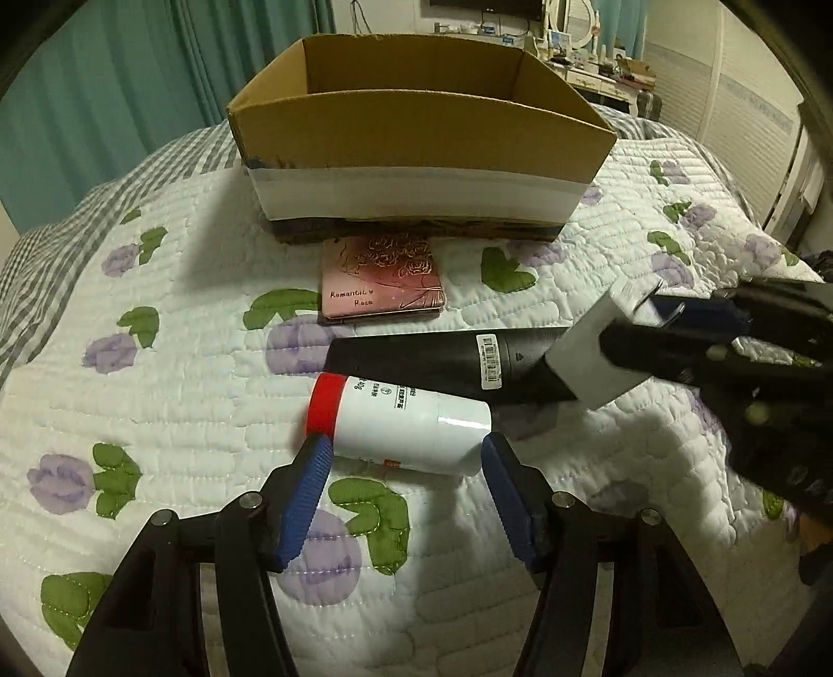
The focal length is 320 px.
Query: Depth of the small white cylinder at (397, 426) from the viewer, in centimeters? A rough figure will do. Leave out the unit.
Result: 12
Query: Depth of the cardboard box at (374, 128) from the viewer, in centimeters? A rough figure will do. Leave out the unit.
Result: 13
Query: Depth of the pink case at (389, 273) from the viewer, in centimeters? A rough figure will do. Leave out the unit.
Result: 18
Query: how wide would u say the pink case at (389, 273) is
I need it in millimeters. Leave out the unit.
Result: 68
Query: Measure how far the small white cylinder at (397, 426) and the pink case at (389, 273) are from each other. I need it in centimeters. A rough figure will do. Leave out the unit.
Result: 10
